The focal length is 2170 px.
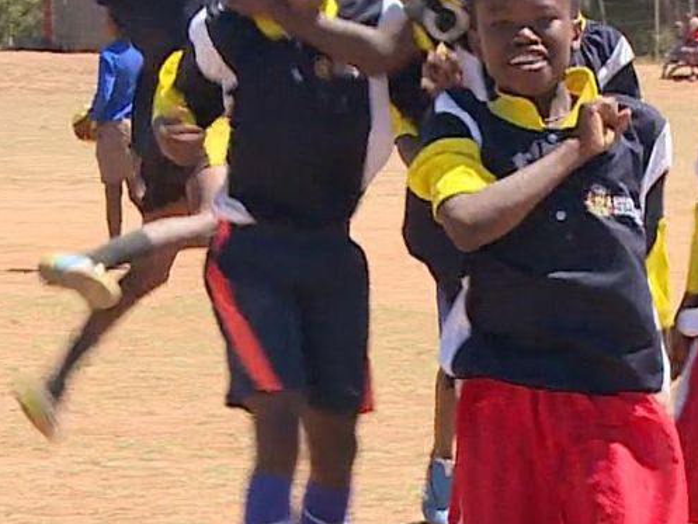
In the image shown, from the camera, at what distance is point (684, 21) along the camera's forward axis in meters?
49.3

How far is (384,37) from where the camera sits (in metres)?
5.57

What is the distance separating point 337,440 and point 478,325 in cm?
145

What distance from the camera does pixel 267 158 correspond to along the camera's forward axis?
578 cm

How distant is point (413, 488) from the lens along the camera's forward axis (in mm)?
8331

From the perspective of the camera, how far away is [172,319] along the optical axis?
13.2 metres

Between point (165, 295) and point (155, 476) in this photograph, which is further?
point (165, 295)

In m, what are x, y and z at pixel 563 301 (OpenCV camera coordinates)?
(0.43, 0.08, 4.35)

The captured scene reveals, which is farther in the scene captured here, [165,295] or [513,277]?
[165,295]

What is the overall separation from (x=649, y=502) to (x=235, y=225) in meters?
1.87

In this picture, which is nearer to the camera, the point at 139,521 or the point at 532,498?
the point at 532,498

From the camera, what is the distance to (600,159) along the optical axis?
14.5 feet

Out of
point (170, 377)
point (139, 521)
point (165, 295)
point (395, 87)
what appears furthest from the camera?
point (165, 295)

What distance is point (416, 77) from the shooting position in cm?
577

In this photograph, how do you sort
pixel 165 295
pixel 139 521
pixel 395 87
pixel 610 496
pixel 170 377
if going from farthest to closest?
pixel 165 295 > pixel 170 377 > pixel 139 521 > pixel 395 87 > pixel 610 496

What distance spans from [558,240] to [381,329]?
8.27 meters

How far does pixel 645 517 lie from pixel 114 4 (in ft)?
14.1

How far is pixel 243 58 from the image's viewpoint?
5.82 m

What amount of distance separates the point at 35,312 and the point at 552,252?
30.2 ft

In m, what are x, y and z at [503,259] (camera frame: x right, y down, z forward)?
(0.31, -0.01, 4.40)

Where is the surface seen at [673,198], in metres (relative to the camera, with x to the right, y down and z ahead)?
(3.20, -0.62, 21.35)

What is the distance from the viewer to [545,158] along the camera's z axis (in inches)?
169

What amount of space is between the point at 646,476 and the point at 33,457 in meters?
4.94
